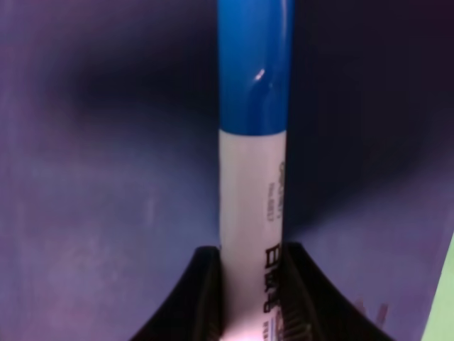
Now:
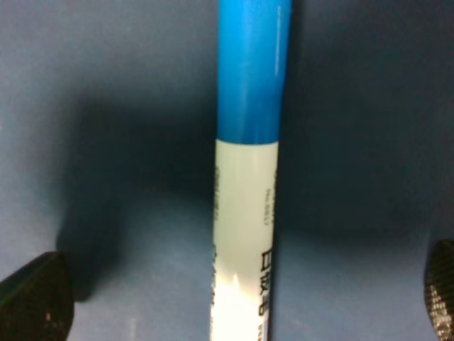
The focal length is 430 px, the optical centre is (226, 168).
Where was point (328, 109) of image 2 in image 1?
out of view
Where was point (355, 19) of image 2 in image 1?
out of view
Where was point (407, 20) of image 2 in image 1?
out of view
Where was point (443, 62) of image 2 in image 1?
out of view
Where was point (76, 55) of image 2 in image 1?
out of view
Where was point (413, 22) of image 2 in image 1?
out of view
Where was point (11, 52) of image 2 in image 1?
out of view
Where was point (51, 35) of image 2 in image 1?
out of view
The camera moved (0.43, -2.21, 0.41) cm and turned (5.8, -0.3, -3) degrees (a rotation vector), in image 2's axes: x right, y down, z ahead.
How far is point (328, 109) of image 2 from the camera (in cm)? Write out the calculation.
In image 1: out of view, so can't triangulate
Estimated depth ≈ 11.5 cm
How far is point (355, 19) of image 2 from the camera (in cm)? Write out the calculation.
In image 1: out of view, so can't triangulate
Estimated depth ≈ 11.0 cm
